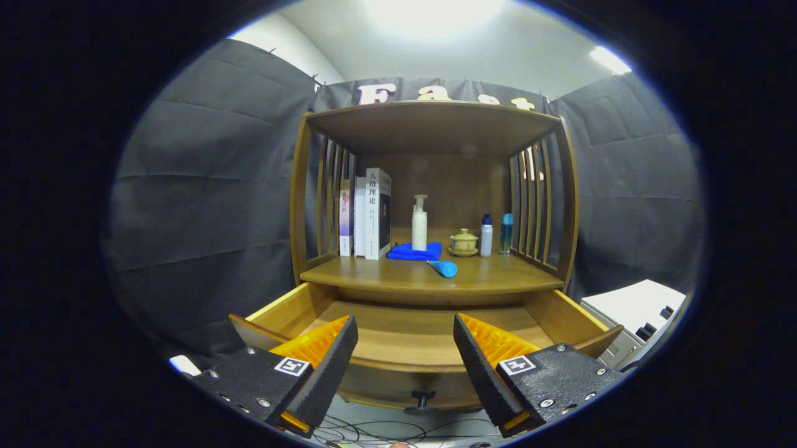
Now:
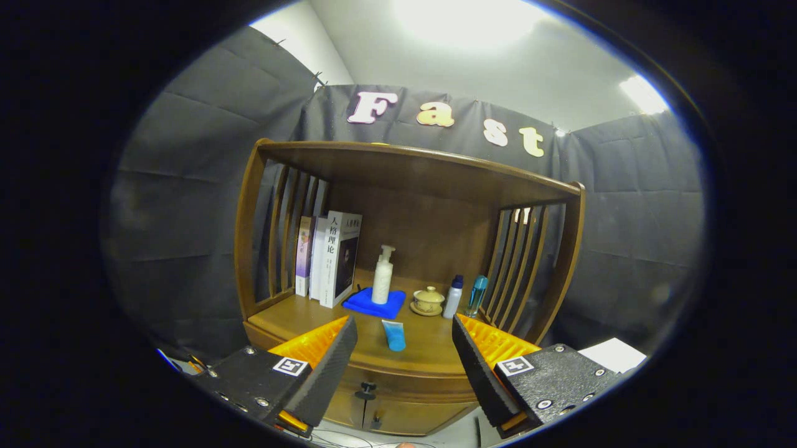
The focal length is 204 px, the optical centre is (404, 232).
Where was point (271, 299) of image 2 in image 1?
[320, 258]
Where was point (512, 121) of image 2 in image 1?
[503, 94]
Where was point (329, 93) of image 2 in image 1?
[330, 91]
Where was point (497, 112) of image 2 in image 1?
[488, 88]
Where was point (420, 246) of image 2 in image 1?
[447, 198]
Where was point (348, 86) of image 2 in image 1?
[347, 83]
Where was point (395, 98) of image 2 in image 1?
[393, 87]
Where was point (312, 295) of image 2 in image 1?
[357, 251]
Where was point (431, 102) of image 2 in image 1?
[427, 86]
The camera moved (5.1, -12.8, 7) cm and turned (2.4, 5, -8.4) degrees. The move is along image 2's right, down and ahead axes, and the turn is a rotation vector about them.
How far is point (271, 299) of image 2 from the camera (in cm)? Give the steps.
In image 1: (320, 258)
Lens distortion: too large to triangulate
Depth by eye ≈ 37.2 cm
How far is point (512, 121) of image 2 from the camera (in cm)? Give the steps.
In image 1: (503, 94)
Lens distortion: too large to triangulate
Depth by eye ≈ 99.9 cm
